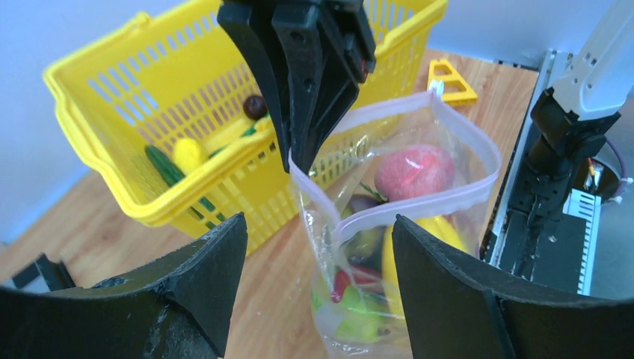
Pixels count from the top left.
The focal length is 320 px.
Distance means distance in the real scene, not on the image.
- I'd like to know the distance between the spot at 173,51 and the spot at 105,55.
- 3.7 inches
- I'd like to know the distance between the spot at 66,210 and the spot at 435,265.
- 28.0 inches
- I'd like to know the distance between the spot at 238,322 and the spot at 492,95.
- 23.8 inches
- Looking at this photo, what's the depth of the spot at 66,210?
- 23.3 inches
